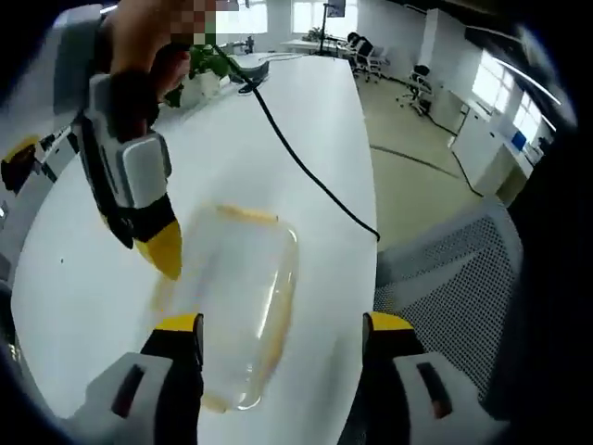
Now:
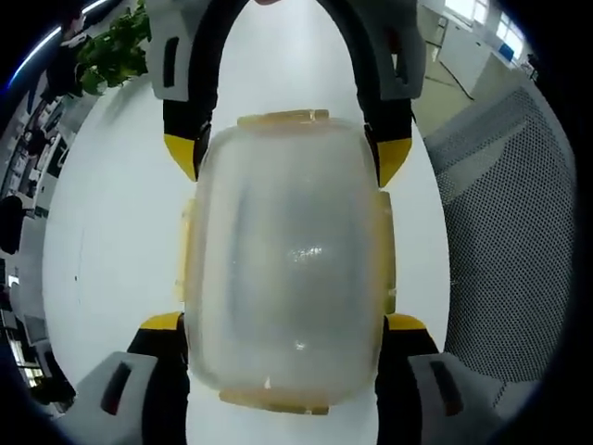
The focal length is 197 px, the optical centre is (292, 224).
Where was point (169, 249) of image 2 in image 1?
[148, 284]
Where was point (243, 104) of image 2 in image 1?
[237, 186]
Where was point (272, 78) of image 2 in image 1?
[269, 166]
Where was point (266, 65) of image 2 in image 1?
[270, 149]
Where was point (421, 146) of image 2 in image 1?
[373, 259]
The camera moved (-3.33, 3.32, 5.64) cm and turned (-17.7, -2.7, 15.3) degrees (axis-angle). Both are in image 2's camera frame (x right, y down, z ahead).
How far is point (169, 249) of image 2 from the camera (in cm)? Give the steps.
In image 1: (148, 284)
Lens distortion: too large to triangulate
Depth ≈ 17.8 cm
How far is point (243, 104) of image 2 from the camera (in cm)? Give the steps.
In image 1: (237, 186)
Lens distortion: too large to triangulate
Depth ≈ 22.0 cm
